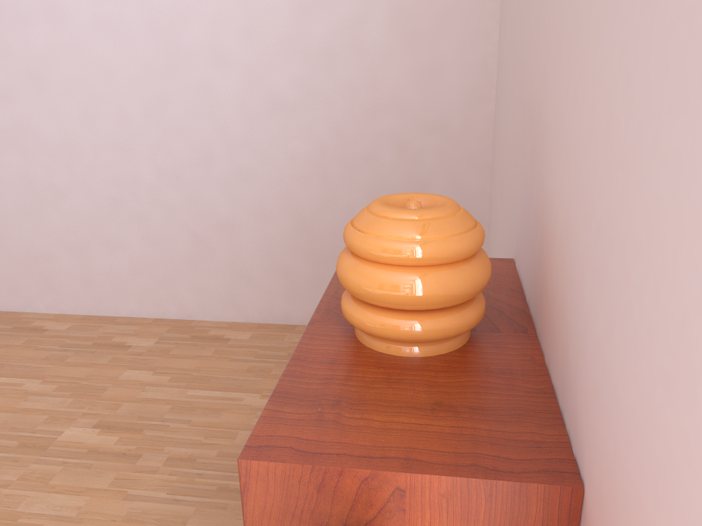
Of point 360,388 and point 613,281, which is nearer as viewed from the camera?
point 613,281

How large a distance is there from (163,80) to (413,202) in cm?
168

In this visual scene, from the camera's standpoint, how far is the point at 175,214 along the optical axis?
8.24ft

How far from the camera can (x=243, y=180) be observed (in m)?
2.42

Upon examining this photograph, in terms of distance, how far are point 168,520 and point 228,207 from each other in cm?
129

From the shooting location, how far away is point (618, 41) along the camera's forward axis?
610mm

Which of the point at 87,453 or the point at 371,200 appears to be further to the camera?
the point at 371,200

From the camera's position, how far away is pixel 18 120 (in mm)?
2480

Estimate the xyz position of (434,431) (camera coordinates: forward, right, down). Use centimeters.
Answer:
(80, 11, 22)

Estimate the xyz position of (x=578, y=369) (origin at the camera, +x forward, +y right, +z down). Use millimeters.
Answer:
(740, 277, 130)

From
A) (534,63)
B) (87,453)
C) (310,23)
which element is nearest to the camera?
(534,63)

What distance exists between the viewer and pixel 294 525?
30.3 inches

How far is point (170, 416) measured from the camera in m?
1.95

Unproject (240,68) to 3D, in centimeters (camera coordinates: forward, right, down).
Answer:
(228, -41, -73)

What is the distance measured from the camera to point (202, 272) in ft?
8.46

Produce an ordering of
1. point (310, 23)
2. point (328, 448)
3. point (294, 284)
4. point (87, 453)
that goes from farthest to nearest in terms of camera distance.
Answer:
point (294, 284) > point (310, 23) > point (87, 453) > point (328, 448)

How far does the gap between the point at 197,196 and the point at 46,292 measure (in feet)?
2.90

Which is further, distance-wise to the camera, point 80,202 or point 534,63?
point 80,202

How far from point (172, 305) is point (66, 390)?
2.07ft

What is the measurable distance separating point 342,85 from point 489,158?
61 centimetres

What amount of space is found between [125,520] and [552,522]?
3.88 ft

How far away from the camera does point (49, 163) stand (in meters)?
2.52

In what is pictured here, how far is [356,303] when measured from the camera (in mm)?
1015
